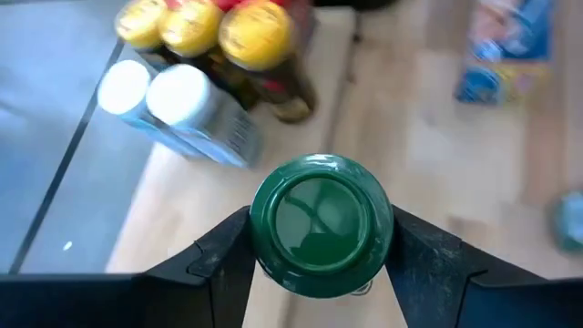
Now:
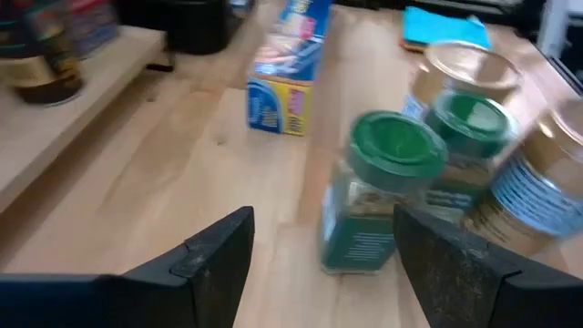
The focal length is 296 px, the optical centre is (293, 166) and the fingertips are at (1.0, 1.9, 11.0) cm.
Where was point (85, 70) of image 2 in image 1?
[314, 86]
